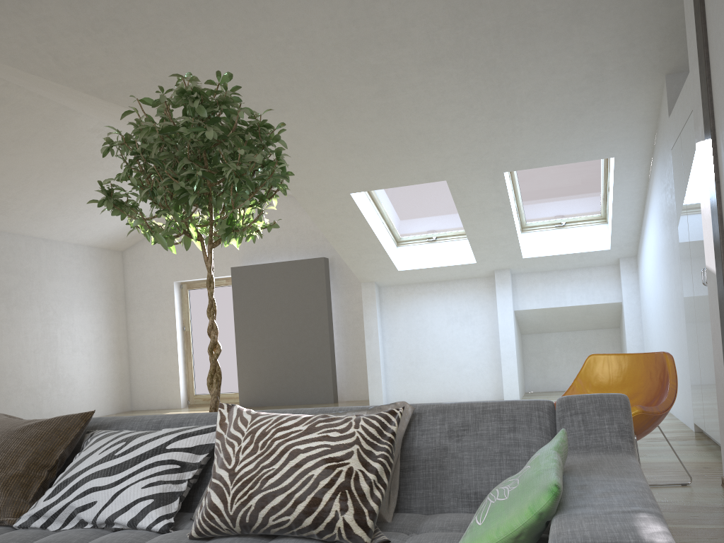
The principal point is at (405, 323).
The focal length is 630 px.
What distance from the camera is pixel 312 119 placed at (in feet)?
18.5

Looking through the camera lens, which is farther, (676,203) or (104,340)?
(104,340)

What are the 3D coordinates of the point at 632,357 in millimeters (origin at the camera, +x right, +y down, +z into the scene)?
(1326, 198, 3666)

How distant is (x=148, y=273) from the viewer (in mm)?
10806

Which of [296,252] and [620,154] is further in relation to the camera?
[296,252]

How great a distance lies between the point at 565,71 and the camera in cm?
501

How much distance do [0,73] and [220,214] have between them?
15.8 feet

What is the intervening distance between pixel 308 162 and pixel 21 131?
11.1 feet

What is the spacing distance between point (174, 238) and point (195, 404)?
349 inches

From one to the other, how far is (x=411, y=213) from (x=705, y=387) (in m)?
4.32

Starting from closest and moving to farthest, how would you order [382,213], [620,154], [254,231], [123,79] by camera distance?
[254,231]
[123,79]
[620,154]
[382,213]

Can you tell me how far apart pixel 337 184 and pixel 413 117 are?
1.32 m

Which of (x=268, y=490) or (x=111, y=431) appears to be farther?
(x=111, y=431)

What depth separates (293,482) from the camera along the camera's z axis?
1528mm

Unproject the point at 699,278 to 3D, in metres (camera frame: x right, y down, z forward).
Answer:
(2.01, -0.31, 4.29)

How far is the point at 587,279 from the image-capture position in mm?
8084

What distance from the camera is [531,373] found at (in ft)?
29.8

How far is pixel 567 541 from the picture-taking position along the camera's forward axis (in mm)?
1021

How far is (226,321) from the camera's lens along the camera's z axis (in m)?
10.6

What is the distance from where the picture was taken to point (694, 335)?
463cm

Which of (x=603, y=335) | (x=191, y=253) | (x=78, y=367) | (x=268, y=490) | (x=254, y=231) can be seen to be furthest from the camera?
(x=191, y=253)

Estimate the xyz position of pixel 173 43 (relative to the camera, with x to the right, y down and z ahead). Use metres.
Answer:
(-1.80, -2.17, 4.87)

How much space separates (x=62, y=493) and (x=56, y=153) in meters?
7.03
